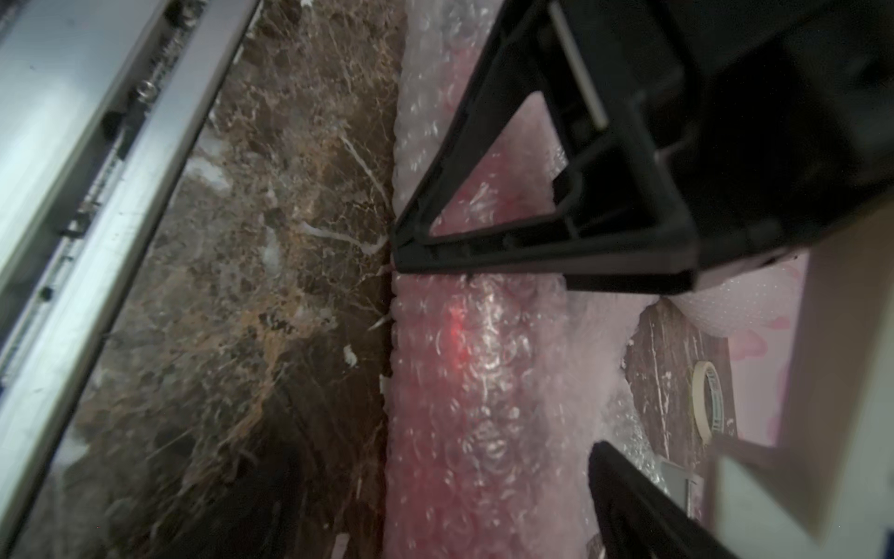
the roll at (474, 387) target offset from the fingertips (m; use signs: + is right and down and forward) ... [0.009, -0.017, 0.010]
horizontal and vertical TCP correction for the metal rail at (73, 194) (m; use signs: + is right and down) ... [-0.101, -0.070]
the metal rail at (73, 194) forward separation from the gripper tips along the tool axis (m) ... 0.021
